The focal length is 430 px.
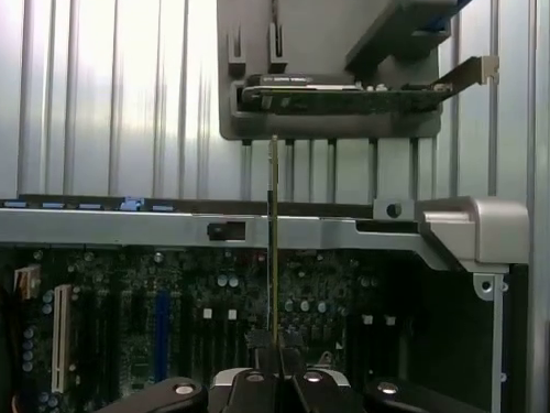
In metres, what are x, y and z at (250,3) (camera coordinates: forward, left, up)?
(0.394, 0.023, 0.184)

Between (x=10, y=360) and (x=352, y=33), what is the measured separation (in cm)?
41.1

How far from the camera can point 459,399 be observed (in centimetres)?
28.5

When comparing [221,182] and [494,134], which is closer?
[221,182]

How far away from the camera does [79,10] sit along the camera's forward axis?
0.382 m

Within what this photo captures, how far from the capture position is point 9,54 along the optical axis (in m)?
0.372

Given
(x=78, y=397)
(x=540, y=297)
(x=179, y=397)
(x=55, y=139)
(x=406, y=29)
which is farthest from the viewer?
(x=540, y=297)

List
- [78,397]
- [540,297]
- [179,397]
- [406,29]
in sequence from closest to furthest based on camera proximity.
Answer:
1. [179,397]
2. [406,29]
3. [78,397]
4. [540,297]

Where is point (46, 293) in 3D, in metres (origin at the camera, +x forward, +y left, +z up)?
(0.346, 0.189, -0.072)

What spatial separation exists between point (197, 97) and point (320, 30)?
12.9 centimetres

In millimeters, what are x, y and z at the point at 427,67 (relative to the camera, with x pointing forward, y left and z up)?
(416, -143, 131)

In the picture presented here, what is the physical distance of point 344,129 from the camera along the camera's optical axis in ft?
1.330

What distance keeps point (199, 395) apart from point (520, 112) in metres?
0.449

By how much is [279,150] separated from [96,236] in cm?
22.0

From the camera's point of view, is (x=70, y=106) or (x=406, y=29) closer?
(x=406, y=29)

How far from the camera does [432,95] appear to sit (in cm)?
33.8

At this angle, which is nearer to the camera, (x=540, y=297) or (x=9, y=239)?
(x=9, y=239)

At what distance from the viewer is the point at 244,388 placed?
0.102 meters

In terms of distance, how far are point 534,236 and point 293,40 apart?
0.984 ft

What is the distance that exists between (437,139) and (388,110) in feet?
0.255

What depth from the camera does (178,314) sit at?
36.5 cm

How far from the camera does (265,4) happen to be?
0.395 meters

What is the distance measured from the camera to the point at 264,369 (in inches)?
4.63
